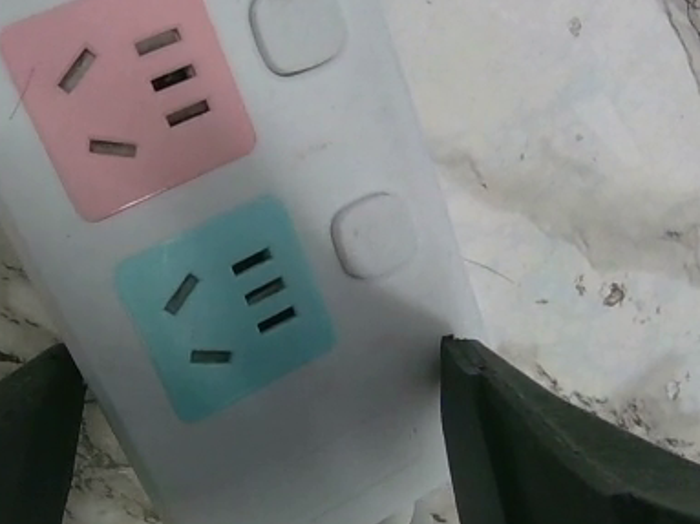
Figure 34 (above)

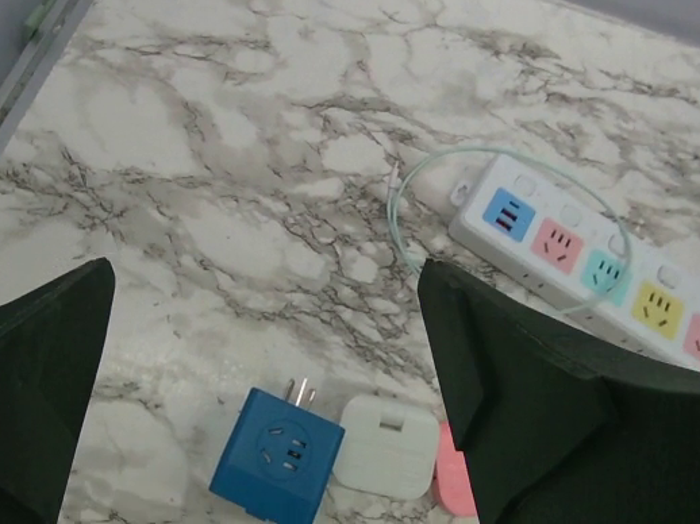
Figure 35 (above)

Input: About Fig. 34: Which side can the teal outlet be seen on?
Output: left
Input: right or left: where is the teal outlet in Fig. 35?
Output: right
